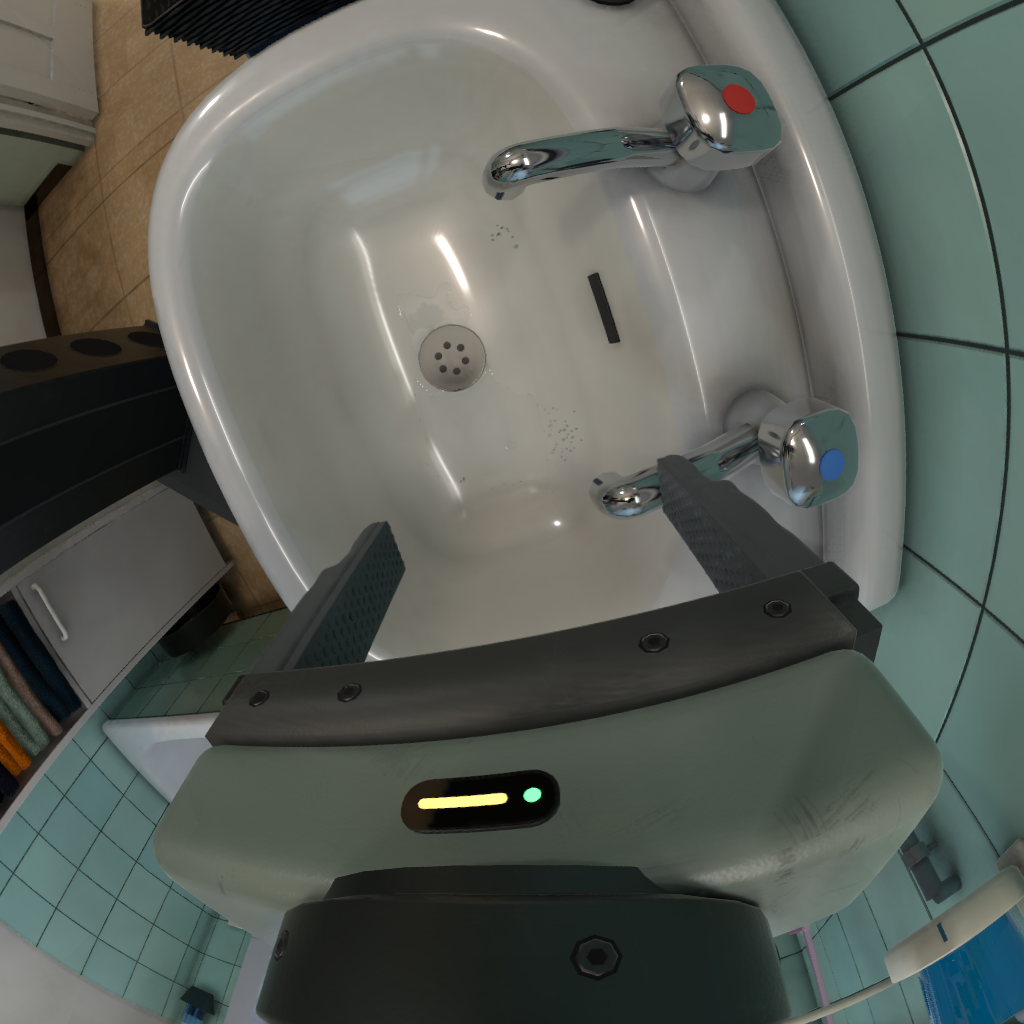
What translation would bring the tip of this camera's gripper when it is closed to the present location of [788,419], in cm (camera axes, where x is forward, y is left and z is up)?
(0.8, -12.8, 4.6)

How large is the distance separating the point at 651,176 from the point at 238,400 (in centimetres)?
30.6

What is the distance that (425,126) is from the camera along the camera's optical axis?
0.26 m

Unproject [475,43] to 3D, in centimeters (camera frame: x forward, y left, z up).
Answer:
(18.3, 2.3, 29.3)

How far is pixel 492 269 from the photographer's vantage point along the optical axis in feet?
1.15

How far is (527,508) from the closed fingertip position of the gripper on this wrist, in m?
0.24

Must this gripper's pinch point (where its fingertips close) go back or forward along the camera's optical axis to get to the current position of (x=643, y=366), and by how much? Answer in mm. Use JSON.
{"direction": "forward", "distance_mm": 92}

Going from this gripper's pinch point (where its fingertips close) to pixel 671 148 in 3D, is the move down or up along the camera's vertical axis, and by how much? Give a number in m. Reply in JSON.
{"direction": "up", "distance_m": 0.187}

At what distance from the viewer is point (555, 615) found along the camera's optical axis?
0.36m

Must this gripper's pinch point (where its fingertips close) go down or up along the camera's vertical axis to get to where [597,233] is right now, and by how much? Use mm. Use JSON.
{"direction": "up", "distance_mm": 175}

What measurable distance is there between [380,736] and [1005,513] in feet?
0.97

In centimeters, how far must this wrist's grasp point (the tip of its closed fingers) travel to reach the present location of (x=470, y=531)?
24.9

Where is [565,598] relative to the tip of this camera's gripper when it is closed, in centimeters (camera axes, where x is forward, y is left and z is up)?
(18.5, -3.8, -6.8)

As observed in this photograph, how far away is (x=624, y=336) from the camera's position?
282mm

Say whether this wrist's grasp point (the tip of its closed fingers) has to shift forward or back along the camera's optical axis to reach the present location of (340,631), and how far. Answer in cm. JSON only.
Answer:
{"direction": "back", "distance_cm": 5.7}

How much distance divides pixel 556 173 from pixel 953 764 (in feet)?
1.51

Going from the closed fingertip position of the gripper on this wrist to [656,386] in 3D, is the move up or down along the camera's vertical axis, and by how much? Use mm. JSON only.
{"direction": "up", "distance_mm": 81}

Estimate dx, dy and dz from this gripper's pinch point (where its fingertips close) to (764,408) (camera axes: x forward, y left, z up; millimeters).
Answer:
(50, -140, 61)

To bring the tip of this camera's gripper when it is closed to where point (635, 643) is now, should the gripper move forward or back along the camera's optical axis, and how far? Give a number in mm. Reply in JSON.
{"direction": "back", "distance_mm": 119}

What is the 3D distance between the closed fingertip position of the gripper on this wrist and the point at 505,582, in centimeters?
22.5
